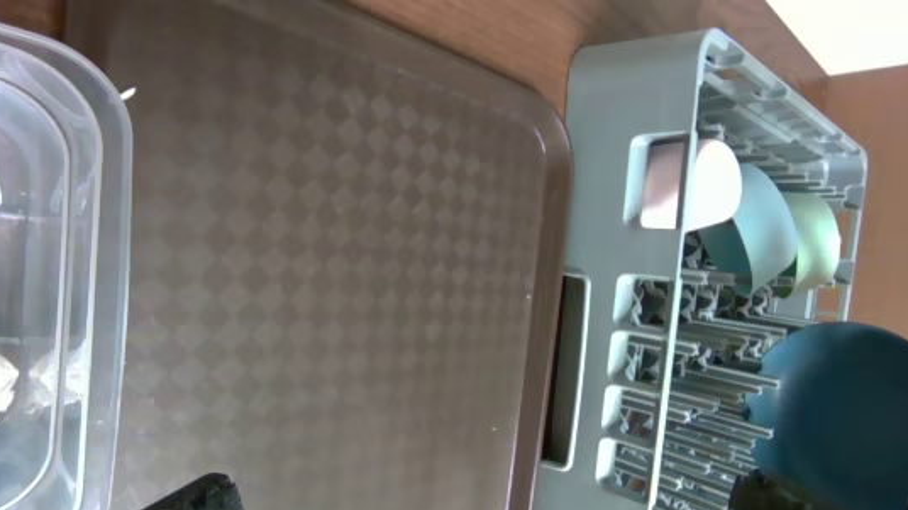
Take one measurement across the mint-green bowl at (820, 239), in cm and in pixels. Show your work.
Real span ≈ 9.9 cm
Opposite edges: (806, 291), (814, 194)
Span in the image = √((814 − 806)² + (291 − 194)²) = 97 px
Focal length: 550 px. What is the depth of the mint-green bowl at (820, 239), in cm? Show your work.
Distance from the camera = focal length × real span / span in the image = 550 × 9.9 / 97 = 56.1 cm
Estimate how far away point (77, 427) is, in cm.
21.2
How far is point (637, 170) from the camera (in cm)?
38.4
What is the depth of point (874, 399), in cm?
46.0
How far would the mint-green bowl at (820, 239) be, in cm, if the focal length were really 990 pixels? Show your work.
Distance from the camera = focal length × real span / span in the image = 990 × 9.9 / 97 = 101.0 cm
